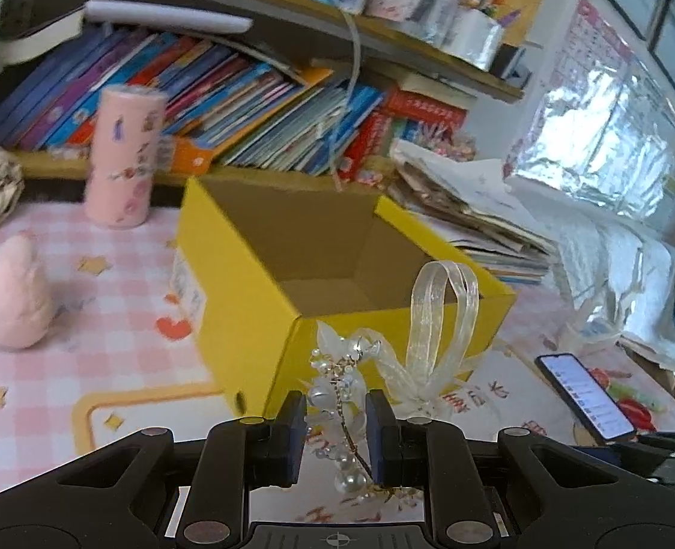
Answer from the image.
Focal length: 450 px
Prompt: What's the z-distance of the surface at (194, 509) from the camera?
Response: Roughly 64 mm from the viewpoint.

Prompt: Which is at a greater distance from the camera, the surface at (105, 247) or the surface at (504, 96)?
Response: The surface at (504, 96) sits farther back.

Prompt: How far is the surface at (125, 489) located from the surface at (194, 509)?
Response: Looks like 14 mm.

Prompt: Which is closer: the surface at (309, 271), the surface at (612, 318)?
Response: The surface at (309, 271), I think.

